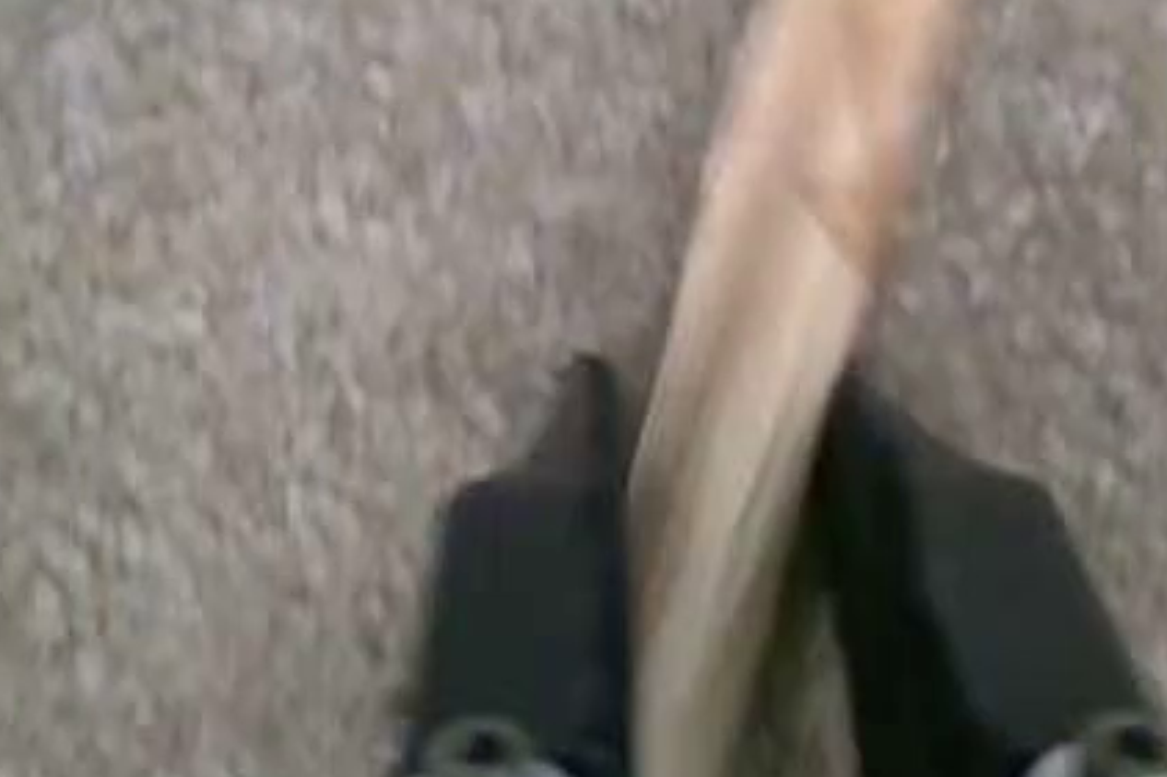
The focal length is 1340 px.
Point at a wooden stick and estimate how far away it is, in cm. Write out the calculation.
Position in the image: (853, 29)
Edges: (679, 296), (854, 349)
Apparent size = √((854 - 679)² + (349 - 296)²) = 183 px
Physical size ≈ 1.6 cm
Distance from the camera = focal length · physical size / apparent size = 1340 · 1.6 / 183 = 11.7 cm
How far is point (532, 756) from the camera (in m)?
0.084
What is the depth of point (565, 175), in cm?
13.6
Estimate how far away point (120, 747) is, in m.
0.125
